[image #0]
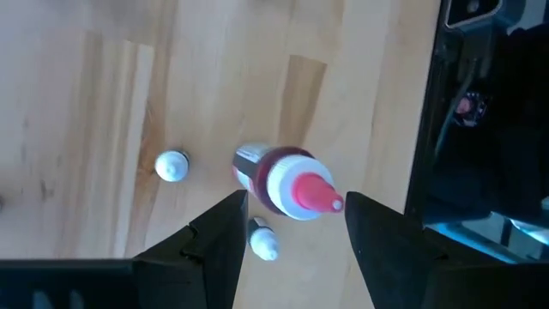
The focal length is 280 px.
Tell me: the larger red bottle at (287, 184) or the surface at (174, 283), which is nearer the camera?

The surface at (174, 283) is closest.

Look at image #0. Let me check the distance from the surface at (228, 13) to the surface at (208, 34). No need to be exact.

It's about 2 cm.

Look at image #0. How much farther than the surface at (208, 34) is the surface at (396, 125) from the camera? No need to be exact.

That's about 5 cm.

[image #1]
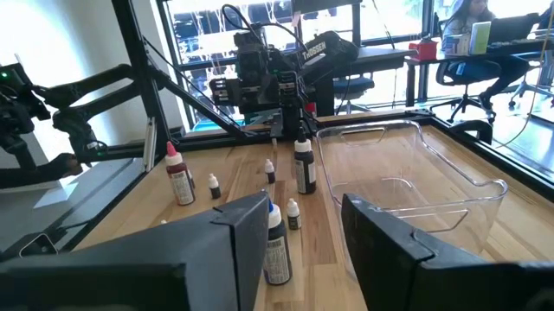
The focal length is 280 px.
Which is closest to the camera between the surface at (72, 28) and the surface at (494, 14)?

The surface at (494, 14) is nearer the lens.

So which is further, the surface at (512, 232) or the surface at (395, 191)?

The surface at (395, 191) is the farther one.

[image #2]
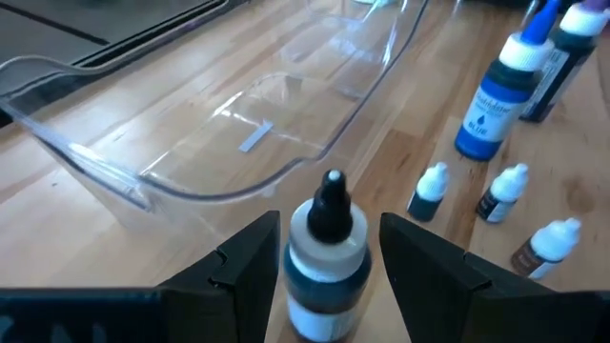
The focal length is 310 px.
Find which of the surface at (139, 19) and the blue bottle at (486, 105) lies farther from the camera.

I think the surface at (139, 19).

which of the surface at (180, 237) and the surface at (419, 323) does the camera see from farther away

The surface at (180, 237), I'd say.

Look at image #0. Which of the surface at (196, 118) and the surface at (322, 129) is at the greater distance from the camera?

The surface at (322, 129) lies farther out.

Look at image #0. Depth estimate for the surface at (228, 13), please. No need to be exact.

The depth is 19 cm.

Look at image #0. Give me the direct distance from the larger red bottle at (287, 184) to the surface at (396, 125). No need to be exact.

About 17 cm.

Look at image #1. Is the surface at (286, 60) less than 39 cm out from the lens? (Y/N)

N

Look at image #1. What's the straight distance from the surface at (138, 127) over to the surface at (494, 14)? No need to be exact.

The distance is about 373 cm.

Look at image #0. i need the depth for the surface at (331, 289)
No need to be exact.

23 cm, roughly.

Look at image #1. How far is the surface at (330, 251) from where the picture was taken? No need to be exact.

The surface at (330, 251) sits about 37 cm away.

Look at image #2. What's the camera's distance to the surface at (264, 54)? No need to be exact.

39 cm, roughly.

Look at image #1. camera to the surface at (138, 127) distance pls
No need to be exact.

Close to 341 cm.

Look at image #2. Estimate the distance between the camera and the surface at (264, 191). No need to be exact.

Its depth is about 24 cm.

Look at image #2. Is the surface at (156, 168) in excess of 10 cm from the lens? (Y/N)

Y

